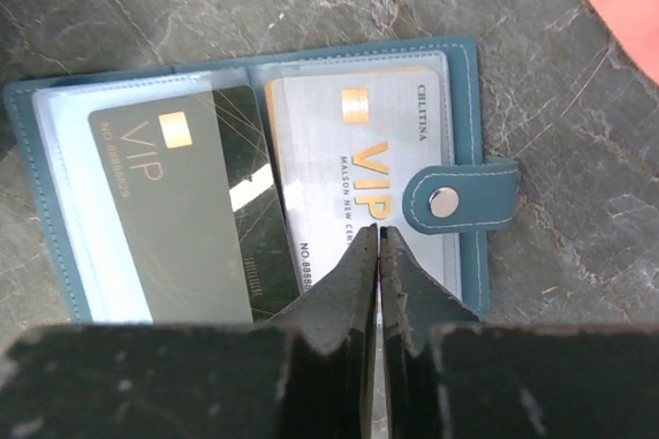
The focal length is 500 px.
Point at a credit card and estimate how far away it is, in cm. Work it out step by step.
Position in the image: (180, 144)
Edge pixels: (121, 227), (277, 196)
Size in the image = √((277 - 121)² + (227 - 196)²) = 159 px
True size ≈ 5.4 cm
Distance from the camera = focal length × true size / size in the image = 500 × 5.4 / 159 = 17.0 cm
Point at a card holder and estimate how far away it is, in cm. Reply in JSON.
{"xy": [48, 103], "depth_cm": 15.8}
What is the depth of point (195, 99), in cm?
15.6
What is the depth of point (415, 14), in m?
0.163
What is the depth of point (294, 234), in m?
0.171
